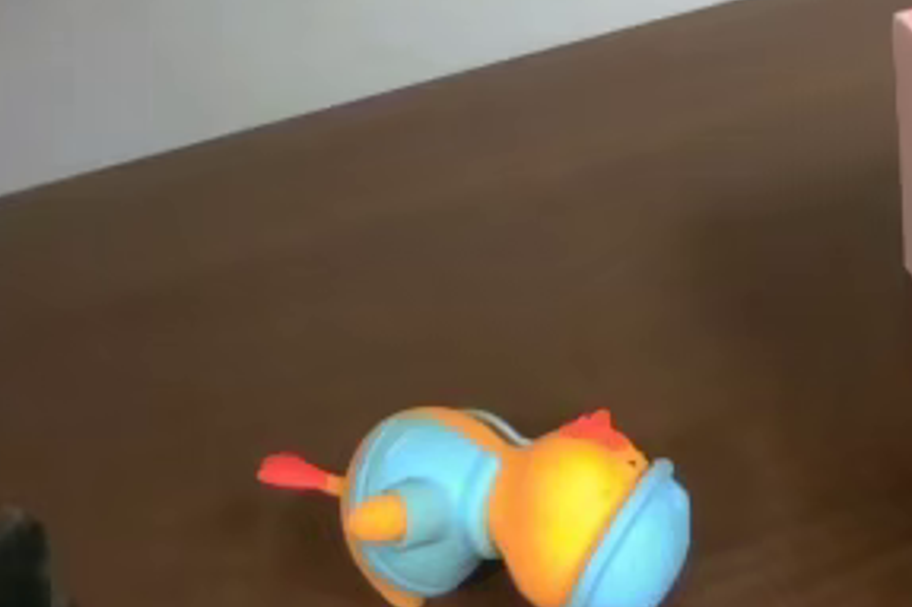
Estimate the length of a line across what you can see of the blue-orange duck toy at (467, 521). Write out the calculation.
Real span ≈ 9.2 cm
Opposite edges: (343, 519), (686, 526)
Span in pixels = √((686 − 343)² + (526 − 519)²) = 343 px
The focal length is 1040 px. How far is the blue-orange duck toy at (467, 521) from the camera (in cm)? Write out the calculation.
Distance = focal length × real span / span in pixels = 1040 × 9.2 / 343 = 27.9 cm
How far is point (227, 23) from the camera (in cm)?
60.1
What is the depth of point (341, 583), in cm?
31.6
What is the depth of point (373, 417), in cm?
37.8
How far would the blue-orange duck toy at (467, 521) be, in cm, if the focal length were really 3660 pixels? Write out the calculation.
Distance = focal length × real span / span in pixels = 3660 × 9.2 / 343 = 98.2 cm
